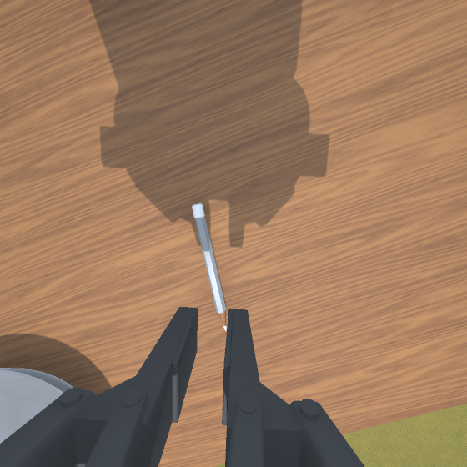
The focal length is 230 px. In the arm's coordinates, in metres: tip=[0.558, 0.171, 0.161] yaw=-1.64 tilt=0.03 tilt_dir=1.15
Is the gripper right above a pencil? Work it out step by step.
Pencil: at (209, 262)
Spot straight below the gripper: (226, 271)
Offset right in the image ≈ -0.014 m
Offset up in the image ≈ 0.010 m
Image right, in the arm's axes = (cos(yaw), sin(yaw)) = (cos(-1.64), sin(-1.64)) = (-0.069, -0.998)
Image up, in the arm's axes = (-sin(yaw), cos(yaw)) = (0.998, -0.069)
Move = offset right × image right + offset up × image up = -0.014 × (-0.069, -0.998) + 0.010 × (0.998, -0.069) = (0.011, 0.013) m
Goal = tip + move = (0.558, 0.171) + (0.011, 0.013) = (0.569, 0.184) m
Length of the move = √(0.011² + 0.013²) = 0.017 m
Lined up (within 0.02 m)? 0.017 < 0.02, so yes
